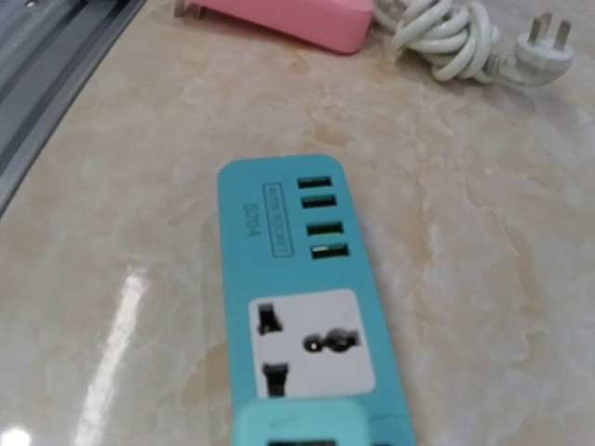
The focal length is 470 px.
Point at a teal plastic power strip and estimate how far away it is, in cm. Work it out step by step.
Position in the image: (311, 269)
Opposite edges: (225, 308), (380, 299)
Size in the image = √((380 - 225)² + (308 - 299)²) = 155 px
Physical size ≈ 4.9 cm
Distance from the camera = focal length × physical size / size in the image = 470 × 4.9 / 155 = 14.9 cm
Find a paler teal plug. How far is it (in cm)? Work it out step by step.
Position in the image: (297, 422)
Opposite edges: (234, 422), (368, 422)
Size in the image = 368 - 234 = 134 px
Physical size ≈ 2.4 cm
Distance from the camera = focal length × physical size / size in the image = 470 × 2.4 / 134 = 8.4 cm
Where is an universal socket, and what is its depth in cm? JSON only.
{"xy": [311, 343], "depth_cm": 14.1}
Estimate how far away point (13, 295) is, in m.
0.170
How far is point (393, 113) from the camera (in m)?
0.258
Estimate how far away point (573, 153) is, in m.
0.256
